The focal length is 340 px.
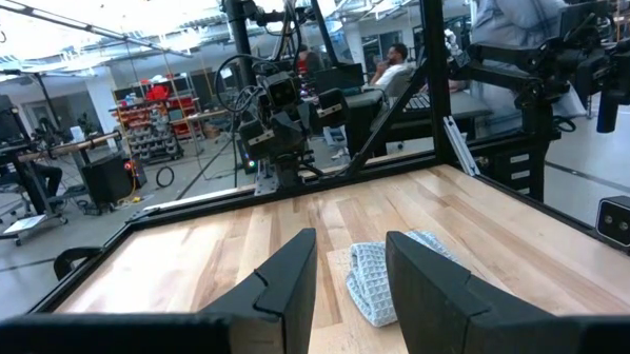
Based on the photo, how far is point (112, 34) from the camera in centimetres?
355.6

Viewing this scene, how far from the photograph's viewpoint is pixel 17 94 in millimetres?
3493

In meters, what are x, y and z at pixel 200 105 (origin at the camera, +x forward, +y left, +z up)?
(3.967, 1.319, 0.819)

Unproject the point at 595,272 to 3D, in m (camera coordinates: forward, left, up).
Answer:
(0.276, -0.234, -0.079)

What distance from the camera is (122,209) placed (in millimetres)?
2959

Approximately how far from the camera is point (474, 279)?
7.1 cm

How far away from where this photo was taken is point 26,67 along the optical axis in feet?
11.471

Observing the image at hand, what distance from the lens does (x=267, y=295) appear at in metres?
0.065

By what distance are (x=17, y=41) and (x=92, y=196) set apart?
67.85 inches

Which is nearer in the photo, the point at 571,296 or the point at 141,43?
the point at 571,296

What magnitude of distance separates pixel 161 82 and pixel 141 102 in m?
0.316

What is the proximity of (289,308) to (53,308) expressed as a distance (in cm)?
49.0

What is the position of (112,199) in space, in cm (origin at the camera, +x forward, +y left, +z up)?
(328.4, 195.1, -21.9)

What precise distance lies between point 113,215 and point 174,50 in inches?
75.36

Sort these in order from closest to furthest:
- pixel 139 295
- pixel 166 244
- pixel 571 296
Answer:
pixel 571 296, pixel 139 295, pixel 166 244

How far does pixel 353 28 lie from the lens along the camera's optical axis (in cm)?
342.7

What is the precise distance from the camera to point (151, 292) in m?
0.396

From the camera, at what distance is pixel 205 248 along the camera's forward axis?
1.512ft

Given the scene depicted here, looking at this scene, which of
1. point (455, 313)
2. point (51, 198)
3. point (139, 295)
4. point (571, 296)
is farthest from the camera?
point (51, 198)

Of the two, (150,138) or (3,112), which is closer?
(3,112)

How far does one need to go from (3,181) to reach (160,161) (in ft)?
4.501

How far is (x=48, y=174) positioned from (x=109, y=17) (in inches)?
66.55

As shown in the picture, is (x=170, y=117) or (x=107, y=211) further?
(x=170, y=117)
